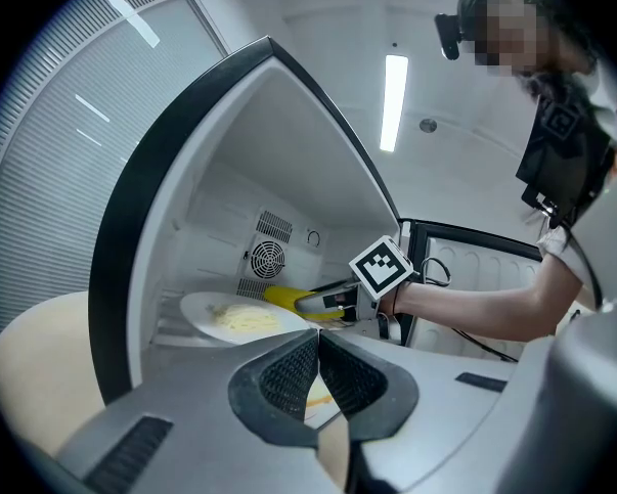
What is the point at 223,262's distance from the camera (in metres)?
0.26

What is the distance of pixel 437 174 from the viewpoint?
2.32 metres

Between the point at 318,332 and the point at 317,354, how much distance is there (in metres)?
0.02

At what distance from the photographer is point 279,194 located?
0.32 metres

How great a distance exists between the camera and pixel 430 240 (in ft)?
0.90

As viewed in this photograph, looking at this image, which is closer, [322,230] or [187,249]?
[187,249]

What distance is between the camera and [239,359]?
0.209ft

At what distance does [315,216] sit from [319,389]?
1.232 feet

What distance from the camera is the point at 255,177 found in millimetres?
266

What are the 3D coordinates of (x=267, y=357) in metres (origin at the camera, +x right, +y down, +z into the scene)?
(-0.021, 0.056, 0.067)

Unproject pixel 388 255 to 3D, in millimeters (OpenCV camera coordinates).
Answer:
(110, 11, 197)

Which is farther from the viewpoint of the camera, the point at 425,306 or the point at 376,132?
the point at 376,132

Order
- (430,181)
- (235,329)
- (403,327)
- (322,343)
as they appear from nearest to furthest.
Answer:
(322,343)
(235,329)
(403,327)
(430,181)

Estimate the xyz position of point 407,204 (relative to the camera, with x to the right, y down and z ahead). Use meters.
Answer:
(1.816, -0.803, 2.485)

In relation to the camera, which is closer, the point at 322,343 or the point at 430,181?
the point at 322,343

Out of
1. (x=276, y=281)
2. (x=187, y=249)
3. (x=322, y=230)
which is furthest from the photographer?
(x=322, y=230)

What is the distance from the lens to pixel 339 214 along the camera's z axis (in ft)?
1.10

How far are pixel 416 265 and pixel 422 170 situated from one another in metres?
3.33

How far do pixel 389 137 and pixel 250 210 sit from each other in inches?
82.36

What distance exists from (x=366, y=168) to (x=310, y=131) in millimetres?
90

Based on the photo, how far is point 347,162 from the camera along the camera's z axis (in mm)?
181

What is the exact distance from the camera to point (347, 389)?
0.07 metres

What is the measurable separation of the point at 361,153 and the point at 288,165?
0.11 metres
